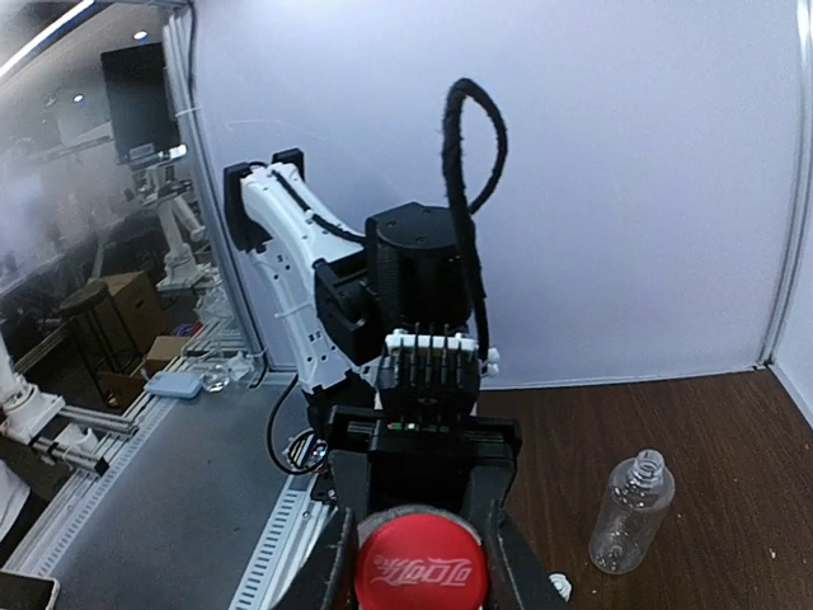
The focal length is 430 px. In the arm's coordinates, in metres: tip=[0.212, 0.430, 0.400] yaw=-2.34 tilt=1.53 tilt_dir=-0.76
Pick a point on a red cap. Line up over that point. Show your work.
Red cap: pixel (422, 562)
Spot straight below the gripper: (419, 533)
Error right in the picture ≈ 0.001 m
Error up in the picture ≈ -0.011 m
Picture right, in the arm's axes = (cos(yaw), sin(yaw)) = (cos(-2.34), sin(-2.34)) = (-0.696, -0.718)
Picture up, in the arm's axes = (-sin(yaw), cos(yaw)) = (0.718, -0.696)
Move = error right × picture right + error up × picture up = 0.001 × (-0.696, -0.718) + (-0.011) × (0.718, -0.696) = (-0.009, 0.007) m
New position = tip + move = (0.212, 0.430) + (-0.009, 0.007) = (0.203, 0.437) m
Distance to move = √((-0.009)² + 0.007²) = 0.011 m
Lined up before the move (within 0.02 m)? 0.011 < 0.02, so yes
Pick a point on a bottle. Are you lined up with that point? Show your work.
Bottle: pixel (639, 494)
Spot straight below the gripper: (419, 533)
Error right in the picture ≈ 0.177 m
Error up in the picture ≈ 0.160 m
Picture right, in the arm's axes = (cos(yaw), sin(yaw)) = (cos(-2.34), sin(-2.34)) = (-0.696, -0.718)
Picture up, in the arm's axes = (-sin(yaw), cos(yaw)) = (0.718, -0.696)
Move = error right × picture right + error up × picture up = 0.177 × (-0.696, -0.718) + 0.160 × (0.718, -0.696) = (-0.008, -0.238) m
New position = tip + move = (0.212, 0.430) + (-0.008, -0.238) = (0.204, 0.192) m
Distance to move = √((-0.008)² + (-0.238)²) = 0.238 m
Lined up (within 0.02 m)? 0.238 ≥ 0.02, so no
